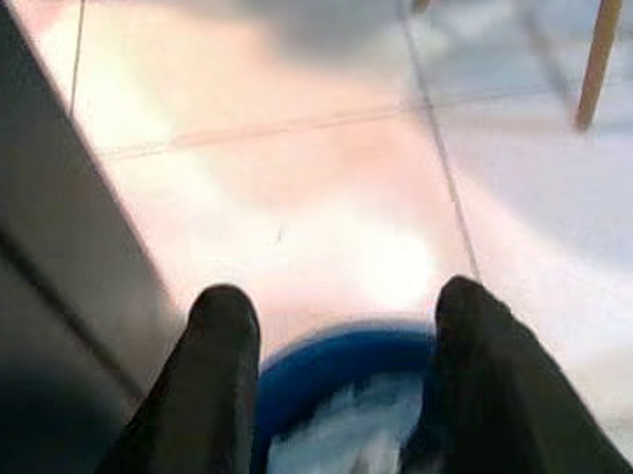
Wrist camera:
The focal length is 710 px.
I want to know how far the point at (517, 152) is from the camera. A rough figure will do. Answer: about 947 millimetres
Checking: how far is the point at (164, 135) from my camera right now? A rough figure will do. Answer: about 993 millimetres
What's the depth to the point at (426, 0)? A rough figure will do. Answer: about 1095 millimetres
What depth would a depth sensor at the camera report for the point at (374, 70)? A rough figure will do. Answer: about 1038 millimetres
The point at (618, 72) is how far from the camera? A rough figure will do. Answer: about 1010 millimetres
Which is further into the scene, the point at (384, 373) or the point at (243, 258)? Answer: the point at (243, 258)
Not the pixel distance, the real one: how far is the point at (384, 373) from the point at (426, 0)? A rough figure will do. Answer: about 713 millimetres
